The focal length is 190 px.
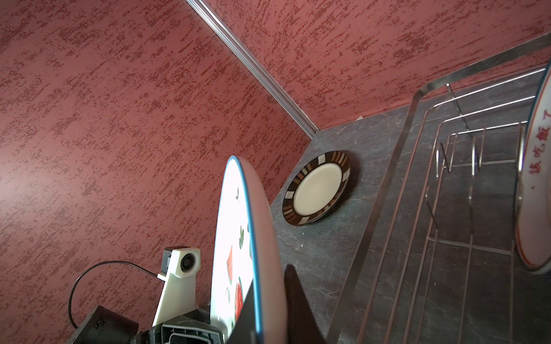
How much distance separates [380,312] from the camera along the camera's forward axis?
10.04 inches

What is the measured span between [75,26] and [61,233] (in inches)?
20.33

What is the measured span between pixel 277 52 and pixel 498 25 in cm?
48.5

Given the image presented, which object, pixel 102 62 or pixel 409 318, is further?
pixel 102 62

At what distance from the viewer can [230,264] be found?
0.194m

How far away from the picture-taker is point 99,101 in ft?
1.762

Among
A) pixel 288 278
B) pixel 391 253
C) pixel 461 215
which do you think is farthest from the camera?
pixel 391 253

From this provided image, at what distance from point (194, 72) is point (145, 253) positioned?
552 millimetres

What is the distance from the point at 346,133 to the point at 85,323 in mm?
643

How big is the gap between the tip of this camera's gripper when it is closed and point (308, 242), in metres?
0.363

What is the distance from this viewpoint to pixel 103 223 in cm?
53.6

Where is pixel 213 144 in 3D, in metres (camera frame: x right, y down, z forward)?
(-0.201, -0.072, 0.666)

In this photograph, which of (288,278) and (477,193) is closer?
(288,278)

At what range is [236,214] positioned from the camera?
0.557 feet

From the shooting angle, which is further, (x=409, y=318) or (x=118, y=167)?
(x=118, y=167)

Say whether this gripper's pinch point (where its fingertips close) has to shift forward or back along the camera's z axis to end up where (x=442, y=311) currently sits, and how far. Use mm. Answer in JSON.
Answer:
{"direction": "forward", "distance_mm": 118}

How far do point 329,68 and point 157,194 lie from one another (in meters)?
0.619

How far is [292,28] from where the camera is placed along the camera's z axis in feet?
1.712

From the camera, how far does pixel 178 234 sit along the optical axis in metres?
0.614

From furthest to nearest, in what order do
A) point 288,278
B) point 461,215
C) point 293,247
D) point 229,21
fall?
point 229,21 → point 293,247 → point 461,215 → point 288,278

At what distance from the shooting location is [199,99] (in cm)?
65.0

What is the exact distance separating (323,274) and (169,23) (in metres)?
0.787

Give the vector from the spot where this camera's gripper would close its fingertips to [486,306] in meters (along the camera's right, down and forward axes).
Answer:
(0.214, 0.079, 0.098)

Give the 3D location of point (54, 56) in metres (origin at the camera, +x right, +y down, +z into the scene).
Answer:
(-0.563, -0.268, 0.500)

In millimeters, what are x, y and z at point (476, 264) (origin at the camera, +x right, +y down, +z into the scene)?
(228, 101, 215)

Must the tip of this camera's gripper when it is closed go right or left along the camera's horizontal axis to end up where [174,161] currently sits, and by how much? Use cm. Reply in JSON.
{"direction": "left", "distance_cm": 30.8}

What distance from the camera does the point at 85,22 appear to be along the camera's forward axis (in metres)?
0.529
